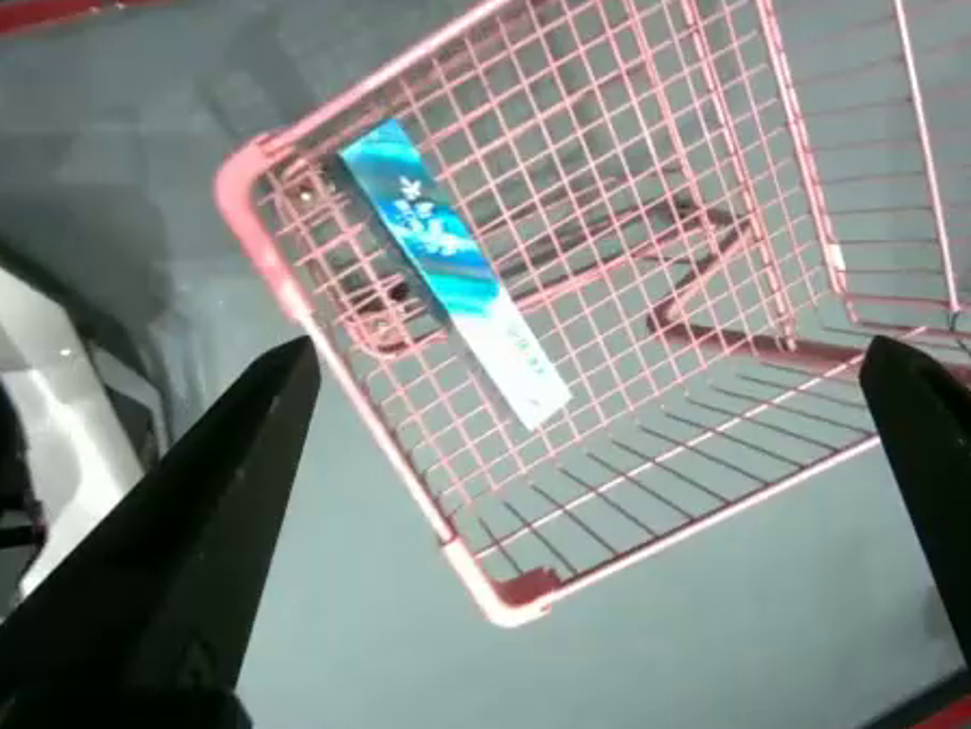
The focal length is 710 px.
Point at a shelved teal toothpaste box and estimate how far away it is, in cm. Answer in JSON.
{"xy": [411, 204], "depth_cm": 42.0}
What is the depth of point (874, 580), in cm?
163.0
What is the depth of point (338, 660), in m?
1.30
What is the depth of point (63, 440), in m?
0.80
